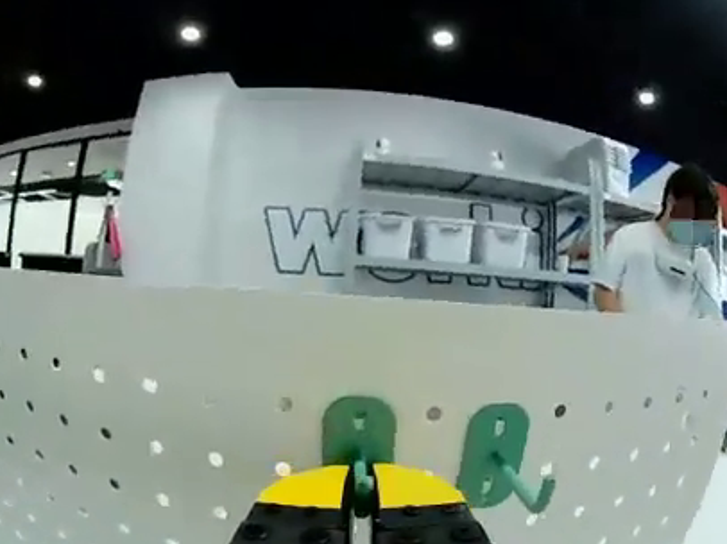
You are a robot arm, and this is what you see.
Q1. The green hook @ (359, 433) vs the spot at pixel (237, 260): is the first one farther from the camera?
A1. no

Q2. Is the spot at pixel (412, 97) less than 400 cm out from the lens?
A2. yes

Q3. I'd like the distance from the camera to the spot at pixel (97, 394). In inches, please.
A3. about 4.7 in

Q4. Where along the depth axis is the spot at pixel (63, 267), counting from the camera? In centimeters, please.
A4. about 272.4 cm

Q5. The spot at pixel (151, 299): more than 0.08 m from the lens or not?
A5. yes

